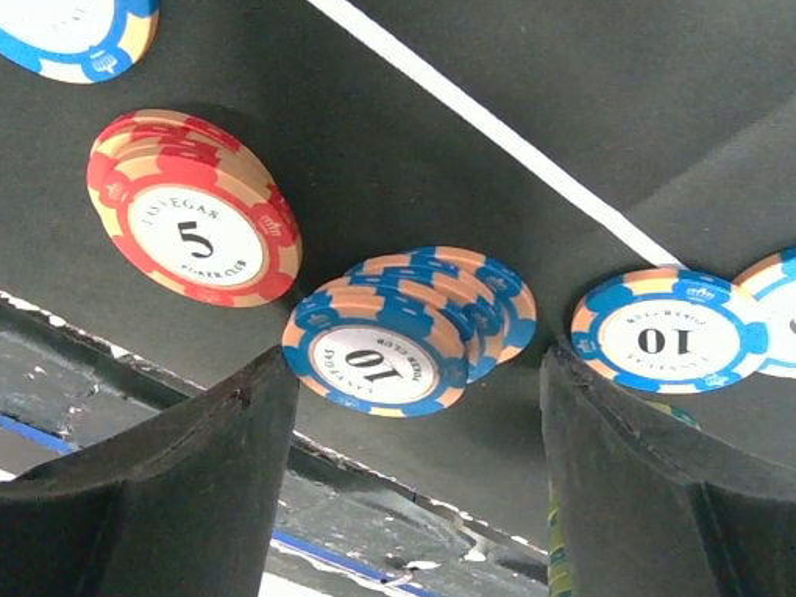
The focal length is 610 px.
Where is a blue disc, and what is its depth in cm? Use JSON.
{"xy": [659, 329], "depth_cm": 13.0}
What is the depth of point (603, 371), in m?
0.144
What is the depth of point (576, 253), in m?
0.123
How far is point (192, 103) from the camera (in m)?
0.111
